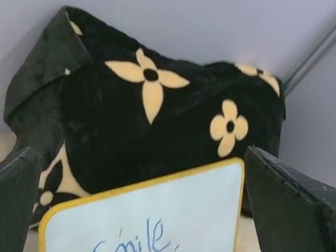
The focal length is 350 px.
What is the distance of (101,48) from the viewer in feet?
1.94

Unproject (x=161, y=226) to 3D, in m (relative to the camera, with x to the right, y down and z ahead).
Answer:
(-0.010, 0.134, 0.480)

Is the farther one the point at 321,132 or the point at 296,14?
the point at 321,132

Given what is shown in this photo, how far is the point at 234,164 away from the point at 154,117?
0.485 ft

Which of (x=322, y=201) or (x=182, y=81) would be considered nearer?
(x=322, y=201)

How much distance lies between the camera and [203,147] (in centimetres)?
65.3

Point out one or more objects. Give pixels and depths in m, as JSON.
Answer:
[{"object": "whiteboard", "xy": [150, 242], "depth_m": 0.472}]

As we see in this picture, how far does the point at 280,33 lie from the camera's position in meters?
0.85

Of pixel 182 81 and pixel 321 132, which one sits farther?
pixel 321 132

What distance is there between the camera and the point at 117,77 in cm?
57.4

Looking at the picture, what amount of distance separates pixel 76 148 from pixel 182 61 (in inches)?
12.86

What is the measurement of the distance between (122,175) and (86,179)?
0.189ft

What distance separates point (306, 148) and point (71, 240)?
731 mm

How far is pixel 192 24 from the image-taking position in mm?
723

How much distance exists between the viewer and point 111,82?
564mm

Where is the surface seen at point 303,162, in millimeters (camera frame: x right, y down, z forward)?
(349, 94, 953)

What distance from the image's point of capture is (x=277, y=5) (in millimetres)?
777

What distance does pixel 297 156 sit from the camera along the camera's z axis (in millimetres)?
968
